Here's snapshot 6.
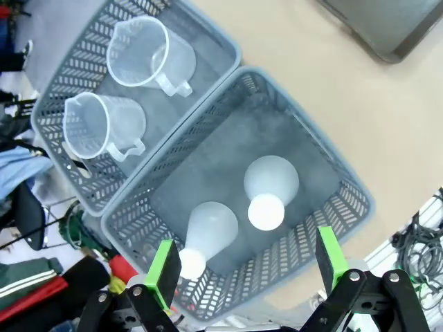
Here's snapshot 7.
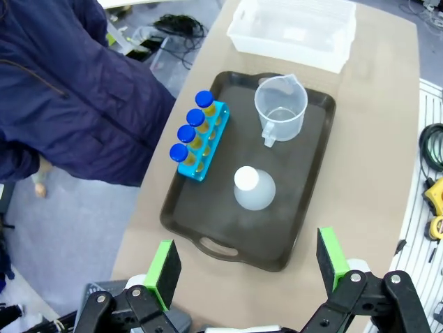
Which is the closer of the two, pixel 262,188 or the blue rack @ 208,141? pixel 262,188
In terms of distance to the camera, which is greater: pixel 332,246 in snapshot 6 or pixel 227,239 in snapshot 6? pixel 227,239 in snapshot 6
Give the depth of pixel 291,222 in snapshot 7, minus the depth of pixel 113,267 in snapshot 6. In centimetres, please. -90.9 cm
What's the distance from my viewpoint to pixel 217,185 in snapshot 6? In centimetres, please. 41.0 cm
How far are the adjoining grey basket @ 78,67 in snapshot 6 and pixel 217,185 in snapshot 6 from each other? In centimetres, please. 30.6 cm
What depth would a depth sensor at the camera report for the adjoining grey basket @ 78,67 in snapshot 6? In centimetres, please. 34.2 cm
